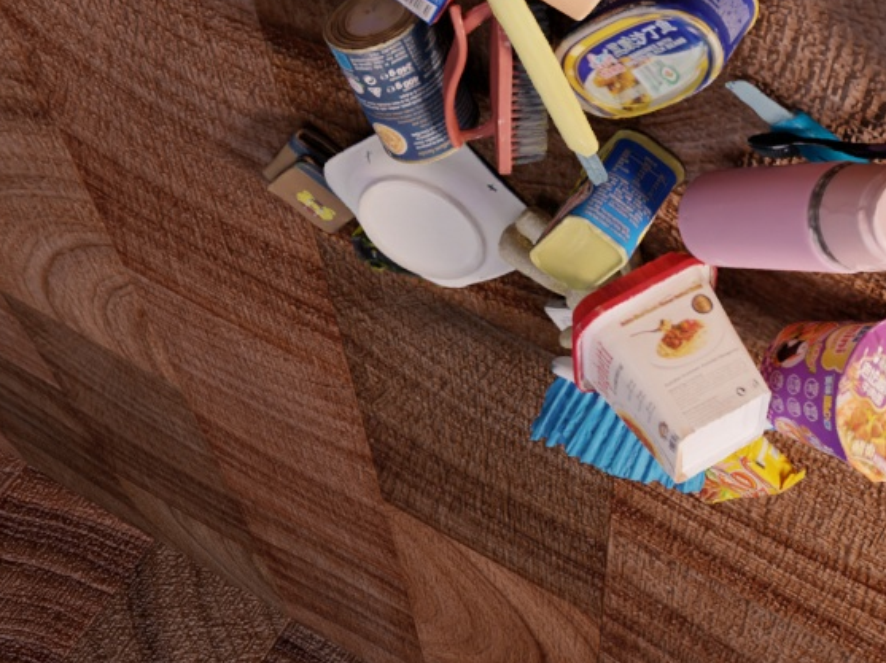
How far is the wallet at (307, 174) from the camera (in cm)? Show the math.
Edge pixels: (274, 156), (353, 218)
True size ≈ 8.7 cm
Apparent size = √((353 - 274)² + (218 - 156)²) = 100 px
Focal length ≈ 1460 px
Distance from the camera = focal length × true size / apparent size = 1460 × 8.7 / 100 = 127.0 cm
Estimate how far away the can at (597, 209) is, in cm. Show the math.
Edge pixels: (658, 141), (559, 282)
True size ≈ 11.9 cm
Apparent size = √((658 - 559)² + (282 - 141)²) = 172 px
Distance from the camera = focal length × true size / apparent size = 1460 × 11.9 / 172 = 101.0 cm
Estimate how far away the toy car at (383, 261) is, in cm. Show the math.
Edge pixels: (357, 227), (417, 276)
True size ≈ 6.7 cm
Apparent size = √((417 - 357)² + (276 - 227)²) = 77 px
Distance from the camera = focal length × true size / apparent size = 1460 × 6.7 / 77 = 127.0 cm
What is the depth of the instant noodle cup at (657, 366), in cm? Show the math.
Edge pixels: (618, 278), (715, 464)
True size ≈ 14.8 cm
Apparent size = √((715 - 618)² + (464 - 278)²) = 210 px
Distance from the camera = focal length × true size / apparent size = 1460 × 14.8 / 210 = 102.9 cm
